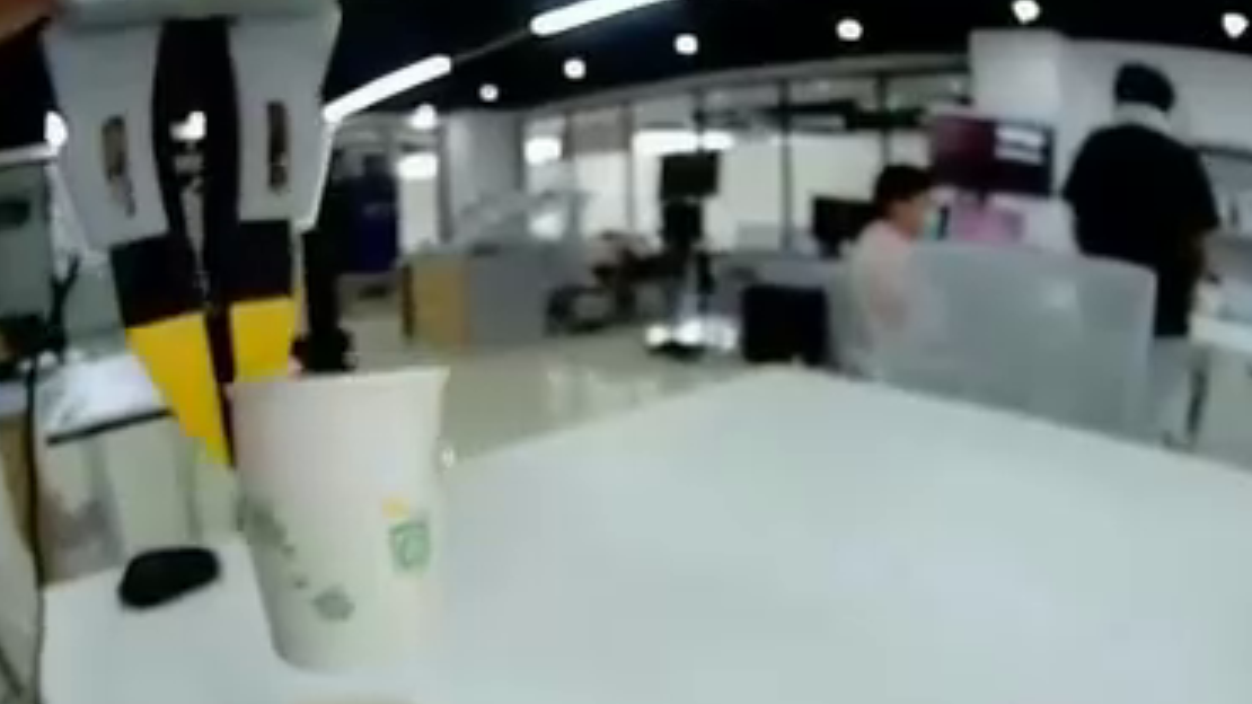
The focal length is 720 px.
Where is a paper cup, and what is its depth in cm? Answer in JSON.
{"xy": [336, 451], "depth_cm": 18.0}
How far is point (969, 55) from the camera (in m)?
3.964
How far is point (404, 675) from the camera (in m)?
0.448
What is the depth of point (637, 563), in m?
0.586
